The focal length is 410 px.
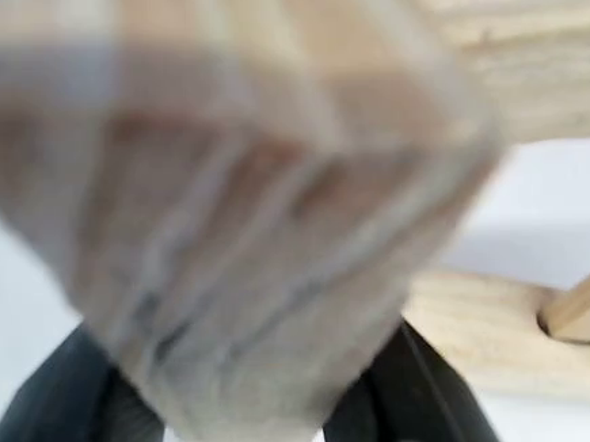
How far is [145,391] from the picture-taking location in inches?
2.47

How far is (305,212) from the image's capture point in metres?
0.044

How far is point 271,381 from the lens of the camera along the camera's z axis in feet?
0.205

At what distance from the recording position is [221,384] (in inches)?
2.43

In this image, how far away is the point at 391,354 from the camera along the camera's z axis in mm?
66

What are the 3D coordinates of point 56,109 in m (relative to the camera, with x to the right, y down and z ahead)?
(-0.021, -0.010, 0.035)

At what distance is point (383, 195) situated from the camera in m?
0.043

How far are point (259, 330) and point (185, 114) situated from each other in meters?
0.032

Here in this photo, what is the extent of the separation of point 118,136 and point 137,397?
4.6 cm

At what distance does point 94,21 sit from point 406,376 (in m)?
0.062

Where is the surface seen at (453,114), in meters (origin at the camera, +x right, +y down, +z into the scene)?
(0.015, -0.010, 0.042)

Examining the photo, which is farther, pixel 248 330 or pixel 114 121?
pixel 248 330

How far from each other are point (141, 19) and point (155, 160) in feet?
0.048

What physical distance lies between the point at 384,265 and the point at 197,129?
28 millimetres

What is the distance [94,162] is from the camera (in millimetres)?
38

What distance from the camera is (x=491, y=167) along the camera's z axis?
0.145 ft

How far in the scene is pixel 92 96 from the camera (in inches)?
1.40

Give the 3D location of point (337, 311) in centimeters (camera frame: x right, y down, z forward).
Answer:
(0.6, 1.2, 5.6)
